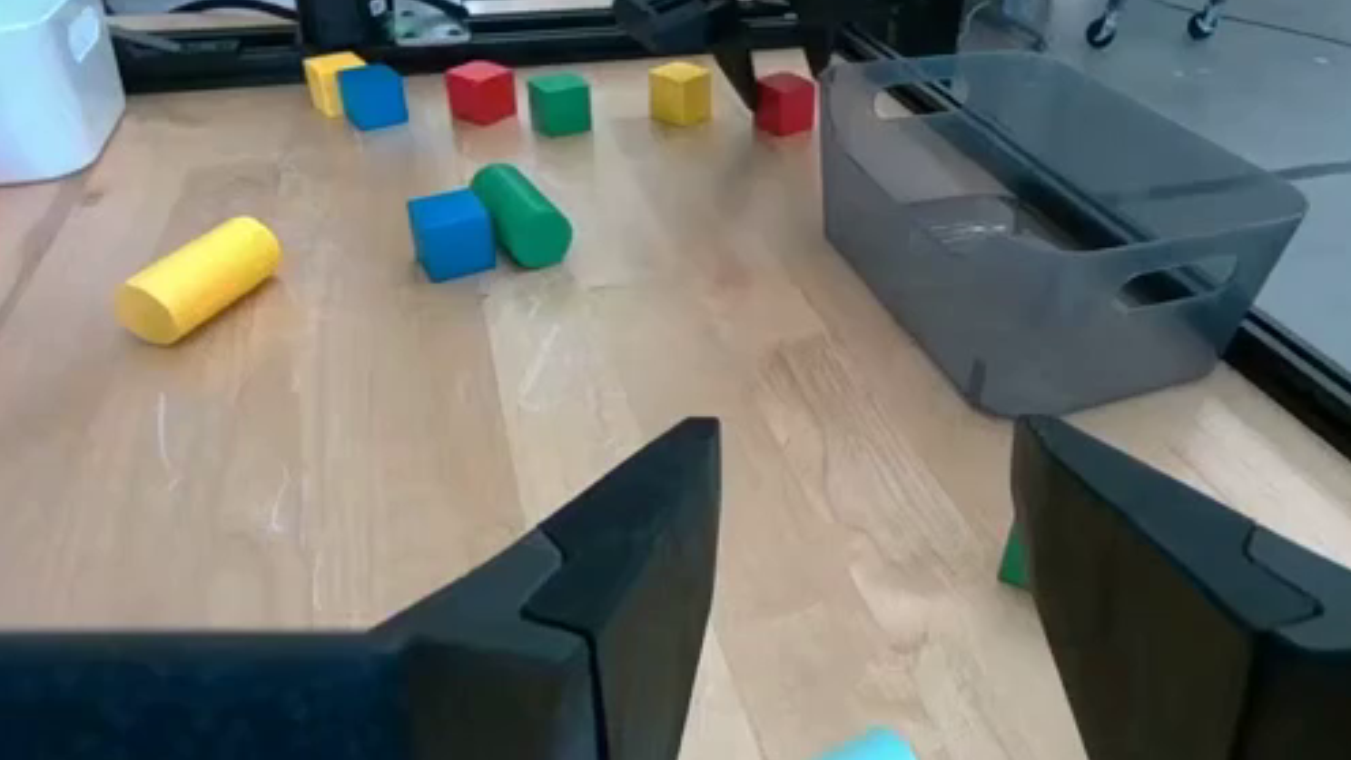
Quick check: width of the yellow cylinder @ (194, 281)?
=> 1.2 inches wide.
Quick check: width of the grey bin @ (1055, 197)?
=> 7.9 inches wide.
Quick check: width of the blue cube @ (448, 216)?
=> 1.3 inches wide.
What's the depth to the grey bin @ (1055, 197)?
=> Looks like 18.8 inches.
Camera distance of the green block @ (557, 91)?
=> Somewhere near 21.2 inches.
